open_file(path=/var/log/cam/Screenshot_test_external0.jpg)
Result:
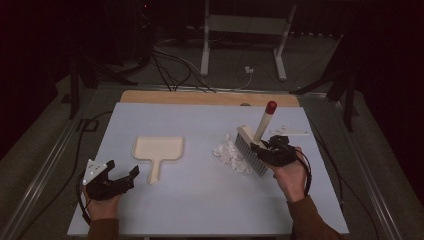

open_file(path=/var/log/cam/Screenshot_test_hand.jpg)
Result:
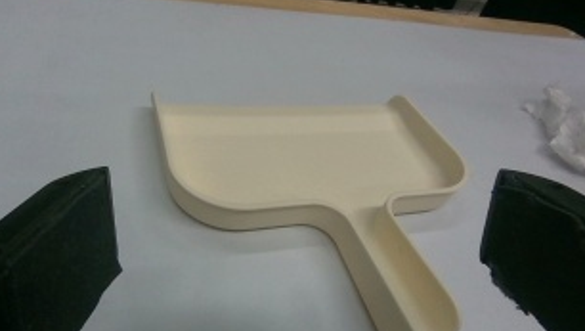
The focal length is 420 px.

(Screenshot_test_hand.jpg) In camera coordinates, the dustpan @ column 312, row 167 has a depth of 0.239 m.
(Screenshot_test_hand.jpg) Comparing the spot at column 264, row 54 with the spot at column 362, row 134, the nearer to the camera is the spot at column 362, row 134.
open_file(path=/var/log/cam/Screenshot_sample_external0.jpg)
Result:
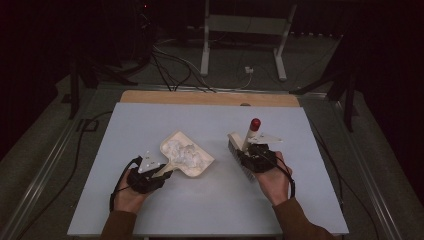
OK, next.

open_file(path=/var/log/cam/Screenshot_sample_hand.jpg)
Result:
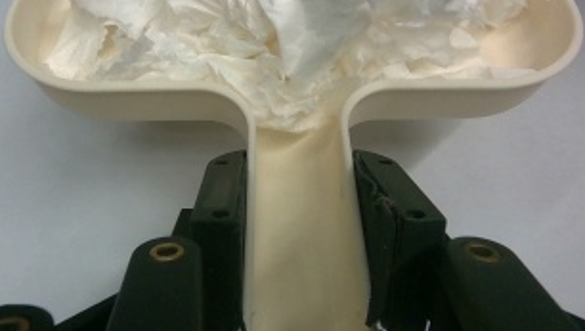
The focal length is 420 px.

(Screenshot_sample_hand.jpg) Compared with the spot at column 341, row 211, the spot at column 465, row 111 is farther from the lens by 0.025 m.
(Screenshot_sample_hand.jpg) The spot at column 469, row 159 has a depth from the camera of 0.176 m.
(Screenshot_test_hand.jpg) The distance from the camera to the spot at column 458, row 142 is 0.304 m.
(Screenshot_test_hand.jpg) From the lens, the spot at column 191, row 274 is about 0.170 m away.
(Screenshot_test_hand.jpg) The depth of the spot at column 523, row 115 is 0.366 m.
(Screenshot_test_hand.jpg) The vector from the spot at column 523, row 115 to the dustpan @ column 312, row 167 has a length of 0.226 m.
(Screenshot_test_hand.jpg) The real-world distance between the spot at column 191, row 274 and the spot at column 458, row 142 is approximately 0.217 m.
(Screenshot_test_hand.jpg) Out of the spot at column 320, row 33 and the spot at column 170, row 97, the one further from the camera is the spot at column 320, row 33.
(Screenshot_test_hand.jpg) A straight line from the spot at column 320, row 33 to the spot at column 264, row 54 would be 0.082 m long.
